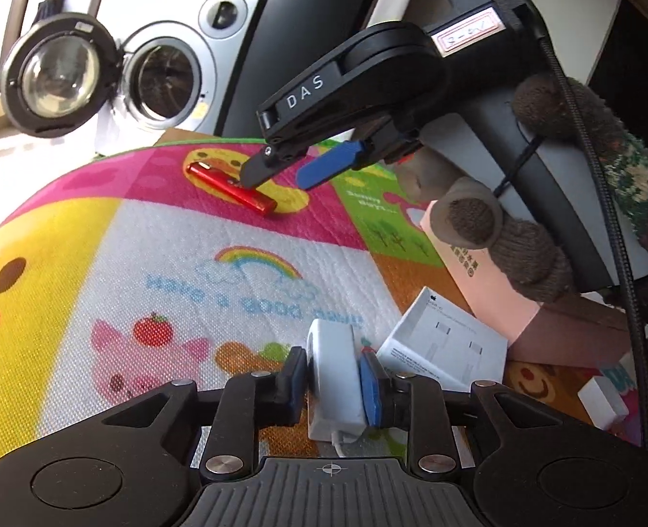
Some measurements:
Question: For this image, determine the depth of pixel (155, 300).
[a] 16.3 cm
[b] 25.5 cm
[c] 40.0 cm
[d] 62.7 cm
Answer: [a] 16.3 cm

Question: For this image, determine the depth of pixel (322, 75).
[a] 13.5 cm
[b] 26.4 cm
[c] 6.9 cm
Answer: [a] 13.5 cm

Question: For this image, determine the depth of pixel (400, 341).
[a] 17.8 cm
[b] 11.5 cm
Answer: [a] 17.8 cm

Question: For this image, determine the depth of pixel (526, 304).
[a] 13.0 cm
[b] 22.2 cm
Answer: [b] 22.2 cm

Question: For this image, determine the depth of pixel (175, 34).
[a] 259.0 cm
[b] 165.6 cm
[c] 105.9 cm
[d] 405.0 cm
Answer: [c] 105.9 cm

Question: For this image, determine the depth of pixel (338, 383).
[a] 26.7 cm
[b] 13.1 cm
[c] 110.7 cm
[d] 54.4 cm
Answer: [b] 13.1 cm

